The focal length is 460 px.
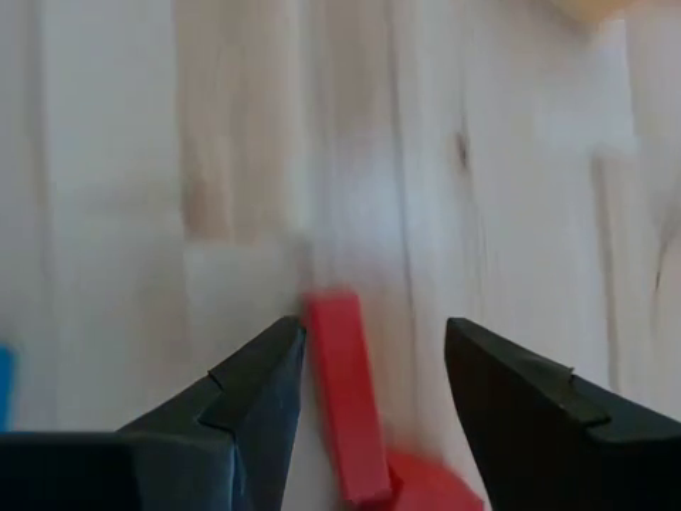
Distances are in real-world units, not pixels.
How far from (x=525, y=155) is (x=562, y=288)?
0.05 metres

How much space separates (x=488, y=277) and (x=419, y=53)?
8.8cm

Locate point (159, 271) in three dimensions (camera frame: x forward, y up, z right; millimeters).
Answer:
(156, -6, -61)

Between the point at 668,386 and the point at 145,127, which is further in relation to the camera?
the point at 668,386

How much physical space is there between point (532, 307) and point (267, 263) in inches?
3.93

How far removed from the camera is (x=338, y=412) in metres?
0.14

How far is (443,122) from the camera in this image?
0.17m

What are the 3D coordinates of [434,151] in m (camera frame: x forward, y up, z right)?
(0.173, 0.039, 0.035)

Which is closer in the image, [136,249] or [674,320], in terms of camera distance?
[136,249]

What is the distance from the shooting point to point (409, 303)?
16.8 cm

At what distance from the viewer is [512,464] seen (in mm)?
77

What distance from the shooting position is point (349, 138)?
0.17 metres

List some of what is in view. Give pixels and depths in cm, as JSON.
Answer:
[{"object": "red bar", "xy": [344, 391], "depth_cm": 13.6}]

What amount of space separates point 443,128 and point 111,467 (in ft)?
0.53

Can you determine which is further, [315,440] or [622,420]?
[315,440]

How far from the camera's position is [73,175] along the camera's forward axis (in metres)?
0.15

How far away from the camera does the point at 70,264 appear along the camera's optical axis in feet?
0.50

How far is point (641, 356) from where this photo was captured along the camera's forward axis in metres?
0.18
